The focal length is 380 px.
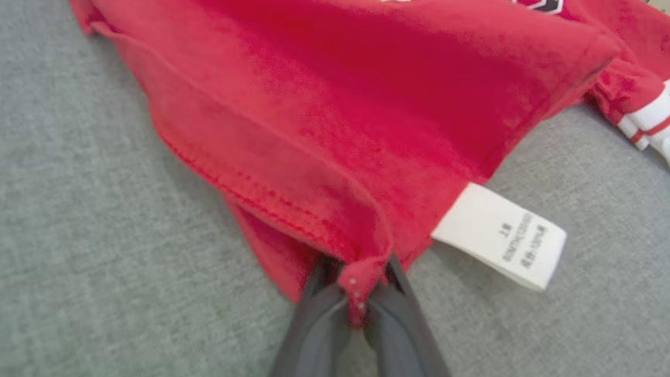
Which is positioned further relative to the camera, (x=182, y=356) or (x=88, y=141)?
(x=88, y=141)

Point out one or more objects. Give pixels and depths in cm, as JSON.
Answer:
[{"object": "garment", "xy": [356, 88], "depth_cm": 12.4}, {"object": "white care label", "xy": [500, 235], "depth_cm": 10.0}]

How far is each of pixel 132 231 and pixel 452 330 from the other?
8.0 centimetres

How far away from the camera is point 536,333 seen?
105mm

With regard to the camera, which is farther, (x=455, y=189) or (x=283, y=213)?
(x=455, y=189)

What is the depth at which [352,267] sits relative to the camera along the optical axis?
7.9 cm

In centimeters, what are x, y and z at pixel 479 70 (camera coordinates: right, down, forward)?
(4.2, -3.5, 11.0)

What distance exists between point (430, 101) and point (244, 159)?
6.1 cm

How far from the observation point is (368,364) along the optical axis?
0.09 m

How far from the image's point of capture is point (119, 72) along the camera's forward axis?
0.372 feet

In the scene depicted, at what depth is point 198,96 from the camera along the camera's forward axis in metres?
0.10

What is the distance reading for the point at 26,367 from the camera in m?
0.07

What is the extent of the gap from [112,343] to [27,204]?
3.7 cm

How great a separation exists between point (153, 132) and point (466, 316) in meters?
0.10

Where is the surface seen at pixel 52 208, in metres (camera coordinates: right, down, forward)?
(-0.062, 0.004, 0.086)

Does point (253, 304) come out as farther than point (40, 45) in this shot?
No

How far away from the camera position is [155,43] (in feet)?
0.37

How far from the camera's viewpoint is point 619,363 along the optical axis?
0.11 metres
